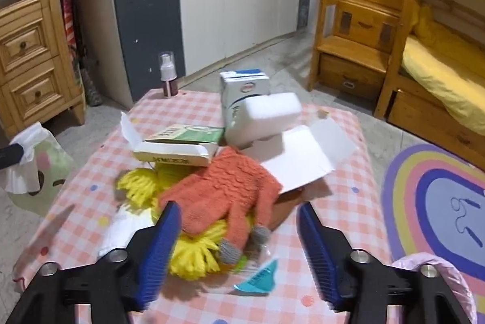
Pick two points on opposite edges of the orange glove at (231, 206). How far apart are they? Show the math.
Actual span ≈ 9.9 cm
Opposite edges: (197, 171), (265, 241)
Span in pixels = √((265 - 197)² + (241 - 171)²) = 98 px
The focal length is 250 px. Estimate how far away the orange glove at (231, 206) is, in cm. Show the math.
Distance = focal length · actual span / span in pixels = 250 · 9.9 / 98 = 25.3 cm
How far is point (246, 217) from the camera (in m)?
0.242
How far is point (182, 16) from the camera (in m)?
1.204
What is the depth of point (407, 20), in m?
0.881
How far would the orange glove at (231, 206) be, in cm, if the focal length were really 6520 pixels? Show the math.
Distance = focal length · actual span / span in pixels = 6520 · 9.9 / 98 = 658.7 cm
